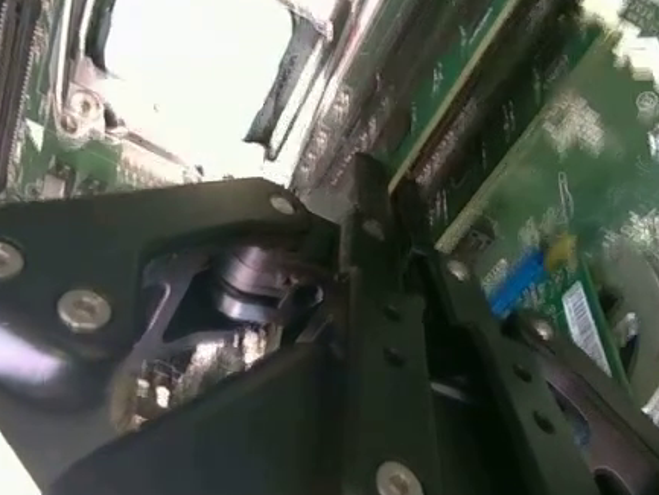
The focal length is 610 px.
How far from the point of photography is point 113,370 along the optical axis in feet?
0.24

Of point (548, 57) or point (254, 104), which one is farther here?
point (254, 104)

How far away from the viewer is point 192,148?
17.5 centimetres

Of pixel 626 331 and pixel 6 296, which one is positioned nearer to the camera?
pixel 6 296

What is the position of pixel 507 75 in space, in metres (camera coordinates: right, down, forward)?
(0.045, -0.044, 0.150)

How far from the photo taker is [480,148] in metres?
0.16

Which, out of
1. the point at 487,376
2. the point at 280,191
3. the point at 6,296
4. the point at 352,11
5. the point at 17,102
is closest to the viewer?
the point at 6,296

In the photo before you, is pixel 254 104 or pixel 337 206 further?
pixel 254 104

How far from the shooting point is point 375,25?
0.15 metres

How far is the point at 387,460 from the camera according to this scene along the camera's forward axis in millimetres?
69

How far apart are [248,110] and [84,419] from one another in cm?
10.8

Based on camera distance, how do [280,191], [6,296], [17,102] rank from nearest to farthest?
[6,296]
[280,191]
[17,102]

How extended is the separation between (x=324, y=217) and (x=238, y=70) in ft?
0.17

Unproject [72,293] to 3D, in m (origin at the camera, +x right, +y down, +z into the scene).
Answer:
(-0.032, 0.006, 0.076)

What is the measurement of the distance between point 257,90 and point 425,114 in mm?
45

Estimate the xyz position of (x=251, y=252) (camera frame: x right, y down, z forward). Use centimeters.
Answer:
(-1.4, 0.1, 11.2)

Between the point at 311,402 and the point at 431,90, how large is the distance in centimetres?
10.2

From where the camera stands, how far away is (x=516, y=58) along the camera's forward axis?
14.7 cm

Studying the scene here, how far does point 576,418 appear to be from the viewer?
10.8 centimetres

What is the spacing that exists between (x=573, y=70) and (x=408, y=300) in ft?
0.20

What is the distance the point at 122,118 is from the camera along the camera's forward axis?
17.3 centimetres

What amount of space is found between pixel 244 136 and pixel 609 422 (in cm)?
11.5

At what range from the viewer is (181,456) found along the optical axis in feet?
0.22
